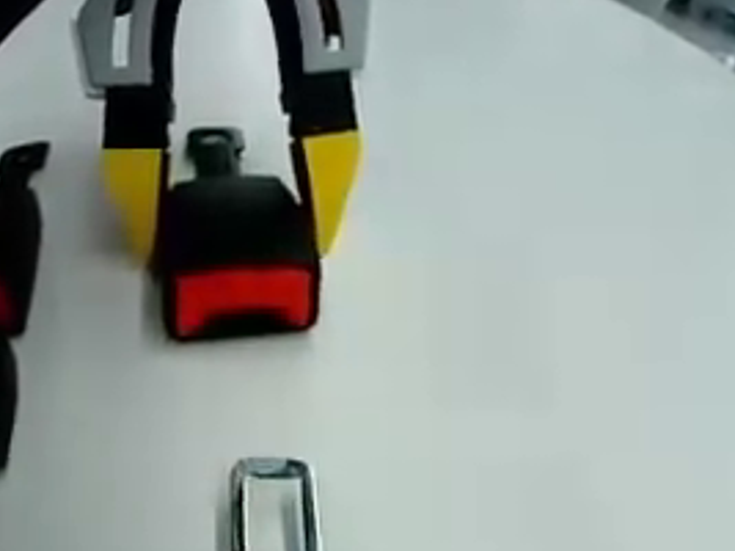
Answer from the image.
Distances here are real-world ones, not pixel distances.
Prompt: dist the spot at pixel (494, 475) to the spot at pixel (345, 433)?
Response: 49 mm.

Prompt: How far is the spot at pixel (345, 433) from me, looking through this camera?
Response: 174 mm.

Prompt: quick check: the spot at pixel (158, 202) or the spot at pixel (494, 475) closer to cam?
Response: The spot at pixel (494, 475).

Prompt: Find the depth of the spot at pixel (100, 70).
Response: 183 mm.

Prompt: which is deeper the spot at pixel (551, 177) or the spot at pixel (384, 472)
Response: The spot at pixel (551, 177).

